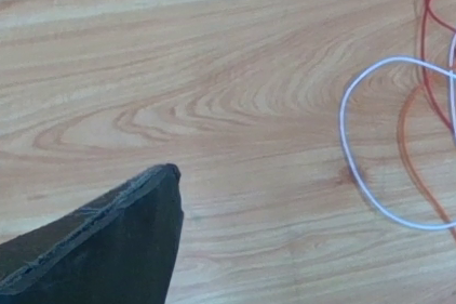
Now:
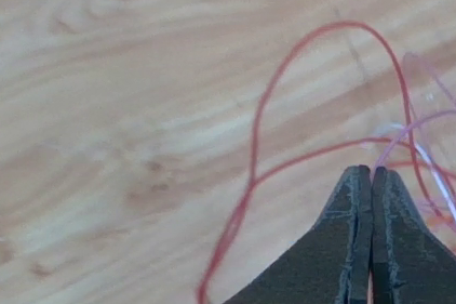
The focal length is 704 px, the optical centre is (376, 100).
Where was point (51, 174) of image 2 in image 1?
out of view
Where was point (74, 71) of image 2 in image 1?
out of view
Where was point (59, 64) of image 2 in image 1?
out of view
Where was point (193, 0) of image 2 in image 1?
out of view
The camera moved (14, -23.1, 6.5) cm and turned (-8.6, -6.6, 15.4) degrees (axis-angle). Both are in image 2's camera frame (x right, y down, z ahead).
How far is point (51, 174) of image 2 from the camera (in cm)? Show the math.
Match in image 1: out of view, so can't triangulate
Depth by eye ≈ 36.3 cm
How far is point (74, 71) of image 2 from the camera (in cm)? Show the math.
Match in image 1: out of view, so can't triangulate
Depth by eye ≈ 37.0 cm
